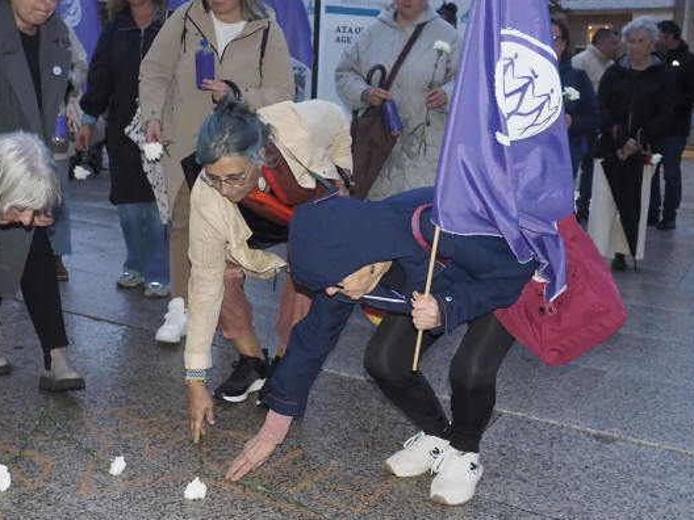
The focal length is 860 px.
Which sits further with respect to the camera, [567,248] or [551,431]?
[551,431]

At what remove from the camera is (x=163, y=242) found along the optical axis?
5370mm

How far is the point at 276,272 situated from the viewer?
10.9ft

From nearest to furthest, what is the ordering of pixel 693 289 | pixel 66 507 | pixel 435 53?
1. pixel 66 507
2. pixel 435 53
3. pixel 693 289

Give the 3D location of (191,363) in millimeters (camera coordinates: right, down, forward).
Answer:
(-534, 354, 2910)

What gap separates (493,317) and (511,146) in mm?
565

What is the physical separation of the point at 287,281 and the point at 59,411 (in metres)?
1.13

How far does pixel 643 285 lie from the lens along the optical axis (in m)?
6.29

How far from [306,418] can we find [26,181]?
1.65m

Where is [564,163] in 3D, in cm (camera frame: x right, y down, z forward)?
(73, -32, 292)

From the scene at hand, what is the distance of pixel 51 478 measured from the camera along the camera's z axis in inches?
115

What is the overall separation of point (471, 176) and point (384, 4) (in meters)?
5.48

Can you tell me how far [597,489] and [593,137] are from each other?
17.7ft

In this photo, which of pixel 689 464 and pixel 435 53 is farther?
pixel 435 53

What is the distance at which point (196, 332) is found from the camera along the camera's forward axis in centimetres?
291

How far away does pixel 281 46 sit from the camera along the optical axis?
418 centimetres

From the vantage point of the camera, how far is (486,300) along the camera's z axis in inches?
105

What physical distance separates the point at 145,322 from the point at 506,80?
2.76 metres

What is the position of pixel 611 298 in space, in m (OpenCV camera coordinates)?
(0.84, 0.12, 2.78)

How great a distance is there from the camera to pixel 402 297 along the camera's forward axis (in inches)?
109

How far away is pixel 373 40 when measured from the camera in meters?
4.90

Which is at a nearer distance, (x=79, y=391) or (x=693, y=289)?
(x=79, y=391)

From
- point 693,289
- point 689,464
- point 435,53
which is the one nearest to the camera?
point 689,464
